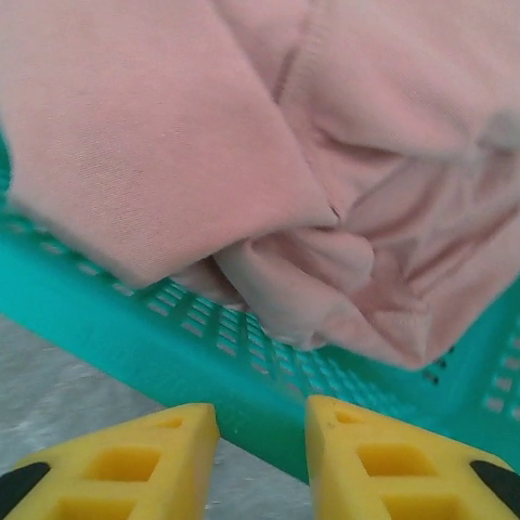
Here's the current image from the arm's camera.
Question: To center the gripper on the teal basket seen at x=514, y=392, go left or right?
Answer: Right.

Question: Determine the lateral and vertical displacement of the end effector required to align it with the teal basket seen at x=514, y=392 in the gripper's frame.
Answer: Right by 11.4 cm / down by 6.4 cm.

